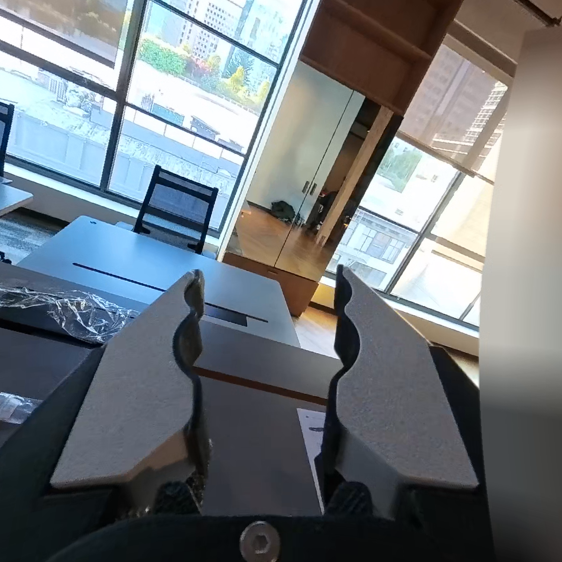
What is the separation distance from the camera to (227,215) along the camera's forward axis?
3678 mm

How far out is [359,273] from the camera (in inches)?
166.18

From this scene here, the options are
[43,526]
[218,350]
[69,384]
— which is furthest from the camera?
[218,350]

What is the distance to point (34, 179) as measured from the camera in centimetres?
302.7

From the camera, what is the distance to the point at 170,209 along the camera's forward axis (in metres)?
2.400

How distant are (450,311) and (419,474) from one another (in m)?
5.099

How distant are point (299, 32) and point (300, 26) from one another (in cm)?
7.1

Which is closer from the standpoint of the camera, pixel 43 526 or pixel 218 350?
pixel 43 526

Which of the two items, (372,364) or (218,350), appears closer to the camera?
(372,364)

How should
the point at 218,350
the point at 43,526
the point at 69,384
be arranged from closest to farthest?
the point at 43,526
the point at 69,384
the point at 218,350

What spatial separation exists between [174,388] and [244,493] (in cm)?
41.1

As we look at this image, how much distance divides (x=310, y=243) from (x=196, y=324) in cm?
314.3

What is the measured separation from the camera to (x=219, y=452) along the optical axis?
0.451 meters

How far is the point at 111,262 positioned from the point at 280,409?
1329 millimetres

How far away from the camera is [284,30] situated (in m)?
3.080

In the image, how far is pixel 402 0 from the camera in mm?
2825

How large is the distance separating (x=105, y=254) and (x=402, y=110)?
2.518 metres

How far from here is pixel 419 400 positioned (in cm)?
7.6

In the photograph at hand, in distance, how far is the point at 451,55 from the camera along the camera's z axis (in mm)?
3236

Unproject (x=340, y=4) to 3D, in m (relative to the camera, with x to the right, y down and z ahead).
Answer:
(0.414, -1.911, 2.570)

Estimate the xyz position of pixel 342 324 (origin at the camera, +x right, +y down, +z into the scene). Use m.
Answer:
(0.019, 0.014, 0.106)

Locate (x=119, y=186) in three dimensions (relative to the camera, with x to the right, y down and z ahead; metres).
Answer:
(-1.561, -0.889, 3.394)
